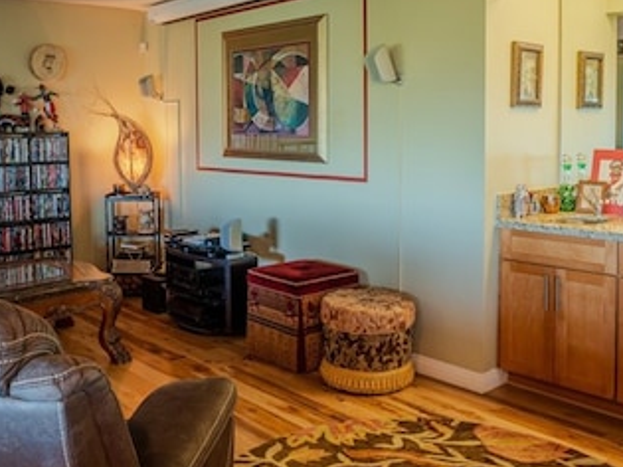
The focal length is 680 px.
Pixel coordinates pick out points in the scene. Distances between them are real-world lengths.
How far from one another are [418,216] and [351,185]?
0.54 m

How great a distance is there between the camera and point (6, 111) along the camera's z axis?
16.4 ft

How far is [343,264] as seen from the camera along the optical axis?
4.27 metres

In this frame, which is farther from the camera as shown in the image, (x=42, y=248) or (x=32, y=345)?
(x=42, y=248)

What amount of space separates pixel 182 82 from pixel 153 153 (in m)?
0.72

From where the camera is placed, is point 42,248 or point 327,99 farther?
point 42,248

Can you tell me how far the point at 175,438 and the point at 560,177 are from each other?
295 cm

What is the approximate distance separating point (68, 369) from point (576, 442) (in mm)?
2563

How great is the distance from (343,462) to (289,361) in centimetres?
104

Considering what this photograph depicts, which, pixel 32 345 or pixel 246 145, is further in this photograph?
pixel 246 145

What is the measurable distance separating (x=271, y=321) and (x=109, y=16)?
314 centimetres

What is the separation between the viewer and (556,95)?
12.6ft

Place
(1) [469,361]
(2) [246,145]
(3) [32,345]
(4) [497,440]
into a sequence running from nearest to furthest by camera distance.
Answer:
1. (3) [32,345]
2. (4) [497,440]
3. (1) [469,361]
4. (2) [246,145]

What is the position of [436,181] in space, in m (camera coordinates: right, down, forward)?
(0.65, -0.29, 3.65)

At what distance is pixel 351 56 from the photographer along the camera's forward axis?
158 inches

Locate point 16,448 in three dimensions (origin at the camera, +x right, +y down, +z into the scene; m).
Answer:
(-0.50, 0.36, 1.16)

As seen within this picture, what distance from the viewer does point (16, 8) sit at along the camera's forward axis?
4.98 m

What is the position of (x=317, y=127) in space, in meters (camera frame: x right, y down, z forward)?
(0.03, -0.67, 4.27)

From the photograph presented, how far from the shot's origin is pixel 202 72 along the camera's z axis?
5.17 m

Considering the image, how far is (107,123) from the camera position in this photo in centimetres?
560

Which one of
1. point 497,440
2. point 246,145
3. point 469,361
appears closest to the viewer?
point 497,440

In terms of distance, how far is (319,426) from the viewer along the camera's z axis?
10.5 feet

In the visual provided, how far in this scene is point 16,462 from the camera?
117 cm
